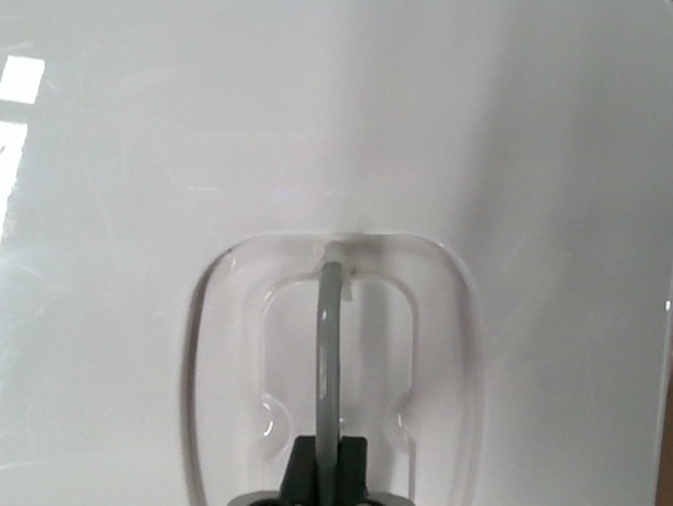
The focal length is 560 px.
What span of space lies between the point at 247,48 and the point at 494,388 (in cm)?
13.3

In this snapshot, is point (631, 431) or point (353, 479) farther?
point (631, 431)

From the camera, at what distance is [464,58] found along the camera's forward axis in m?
0.167

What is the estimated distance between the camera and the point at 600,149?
0.568ft

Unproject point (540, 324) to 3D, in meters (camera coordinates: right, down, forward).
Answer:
(0.068, 0.024, 0.181)

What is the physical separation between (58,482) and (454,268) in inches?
5.67

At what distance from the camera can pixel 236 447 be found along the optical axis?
7.31 inches

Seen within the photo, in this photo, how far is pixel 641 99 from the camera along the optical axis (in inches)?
6.76

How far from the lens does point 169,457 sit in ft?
0.598

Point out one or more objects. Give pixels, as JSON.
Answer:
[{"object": "thin clear handle", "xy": [327, 347]}]

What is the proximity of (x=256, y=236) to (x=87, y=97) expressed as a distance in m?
0.064

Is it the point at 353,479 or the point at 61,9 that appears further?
the point at 61,9

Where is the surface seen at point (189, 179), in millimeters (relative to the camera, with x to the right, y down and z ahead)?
(-44, -22, 173)

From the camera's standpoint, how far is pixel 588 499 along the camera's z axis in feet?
0.624

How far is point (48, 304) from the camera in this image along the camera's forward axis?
0.175 m

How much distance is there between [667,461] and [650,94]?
1.139 ft

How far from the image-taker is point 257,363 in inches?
7.17
